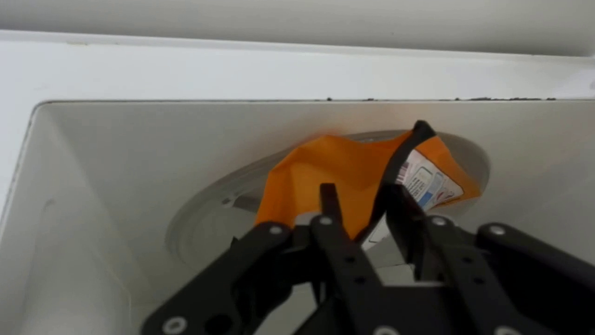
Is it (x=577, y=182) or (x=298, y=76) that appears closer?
(x=298, y=76)

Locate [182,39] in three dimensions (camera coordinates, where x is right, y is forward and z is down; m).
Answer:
(-0.058, 0.169, -0.064)

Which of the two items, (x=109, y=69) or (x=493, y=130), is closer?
(x=109, y=69)

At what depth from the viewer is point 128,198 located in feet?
0.662

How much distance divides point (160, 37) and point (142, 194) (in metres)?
0.091

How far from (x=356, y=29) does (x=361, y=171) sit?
0.282 feet

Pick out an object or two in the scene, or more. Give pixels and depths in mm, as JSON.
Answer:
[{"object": "orange packet", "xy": [325, 172], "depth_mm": 182}]

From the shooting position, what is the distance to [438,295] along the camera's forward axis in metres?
0.092

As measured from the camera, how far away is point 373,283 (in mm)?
87

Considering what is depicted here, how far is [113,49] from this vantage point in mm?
158

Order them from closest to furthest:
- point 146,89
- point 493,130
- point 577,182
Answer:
point 146,89, point 493,130, point 577,182

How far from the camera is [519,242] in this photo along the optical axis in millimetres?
112

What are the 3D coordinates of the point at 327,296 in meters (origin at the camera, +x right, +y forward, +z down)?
(0.008, 0.097, 0.036)

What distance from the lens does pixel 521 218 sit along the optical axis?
33.9 cm

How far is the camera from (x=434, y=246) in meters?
0.108

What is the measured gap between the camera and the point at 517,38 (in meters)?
0.234

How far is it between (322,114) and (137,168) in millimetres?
103

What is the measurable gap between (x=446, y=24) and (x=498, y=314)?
0.623 feet
